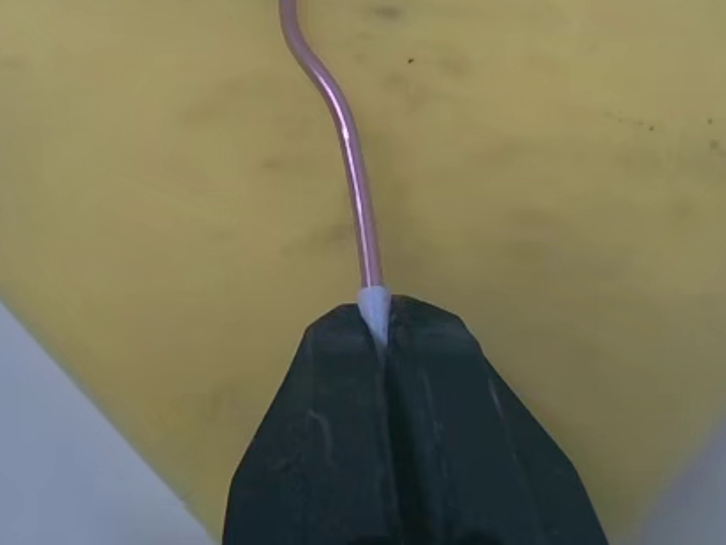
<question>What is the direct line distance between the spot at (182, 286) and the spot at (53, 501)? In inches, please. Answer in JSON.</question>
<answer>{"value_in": 1.5}</answer>
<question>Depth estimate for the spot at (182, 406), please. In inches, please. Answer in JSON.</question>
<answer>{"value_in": 4.2}</answer>
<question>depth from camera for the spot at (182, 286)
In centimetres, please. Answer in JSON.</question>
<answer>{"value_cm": 11.3}</answer>
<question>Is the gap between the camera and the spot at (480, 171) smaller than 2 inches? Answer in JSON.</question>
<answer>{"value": false}</answer>
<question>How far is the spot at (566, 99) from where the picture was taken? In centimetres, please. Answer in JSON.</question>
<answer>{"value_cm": 12.0}</answer>
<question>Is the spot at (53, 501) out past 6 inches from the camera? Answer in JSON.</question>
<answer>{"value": false}</answer>
